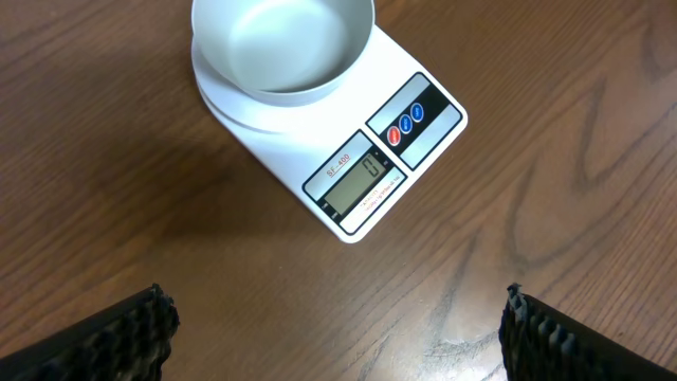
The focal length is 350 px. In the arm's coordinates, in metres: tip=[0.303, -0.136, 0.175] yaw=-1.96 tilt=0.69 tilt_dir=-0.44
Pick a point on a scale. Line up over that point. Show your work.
Scale: pixel (349, 133)
Where the gripper would land: (330, 285)
Offset right in the picture ≈ 0.012 m
Offset up in the picture ≈ 0.117 m
Picture right, in the arm's axes = (cos(yaw), sin(yaw)) = (cos(-1.96), sin(-1.96)) = (-0.379, -0.925)
Picture up, in the arm's axes = (-sin(yaw), cos(yaw)) = (0.925, -0.379)
Move = offset right × picture right + offset up × picture up = 0.012 × (-0.379, -0.925) + 0.117 × (0.925, -0.379) = (0.104, -0.055) m
New position = tip + move = (0.303, -0.136) + (0.104, -0.055) = (0.407, -0.191) m
Length of the move = √(0.104² + (-0.055)²) = 0.118 m
Lined up before the move (within 0.02 m)? 0.118 ≥ 0.02, so no
